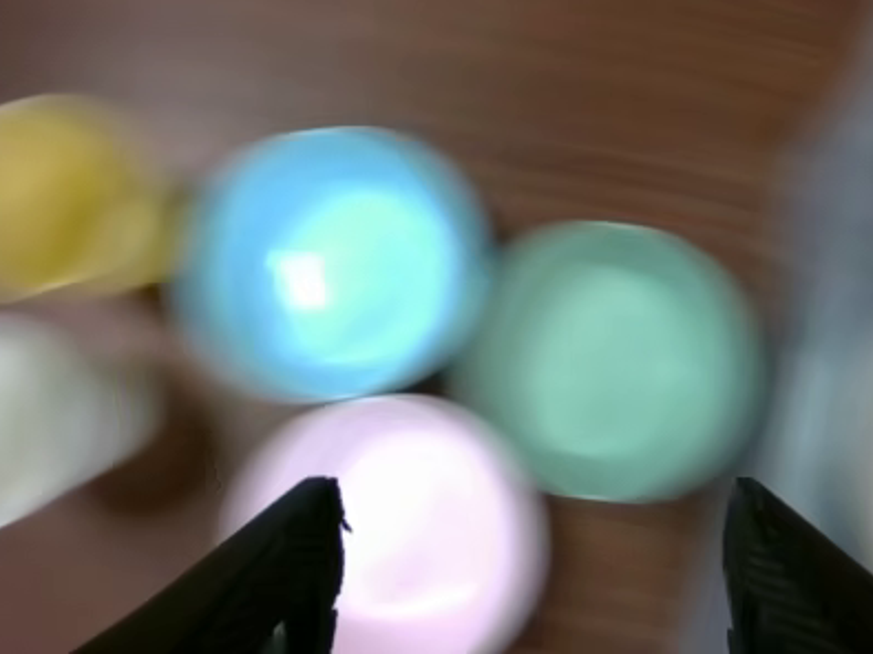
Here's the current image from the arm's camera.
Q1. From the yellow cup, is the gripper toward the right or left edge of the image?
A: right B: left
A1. A

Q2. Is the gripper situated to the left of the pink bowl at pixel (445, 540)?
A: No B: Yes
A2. A

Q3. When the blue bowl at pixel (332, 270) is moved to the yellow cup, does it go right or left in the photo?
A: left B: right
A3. A

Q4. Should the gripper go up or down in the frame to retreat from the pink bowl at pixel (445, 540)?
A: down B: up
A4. B

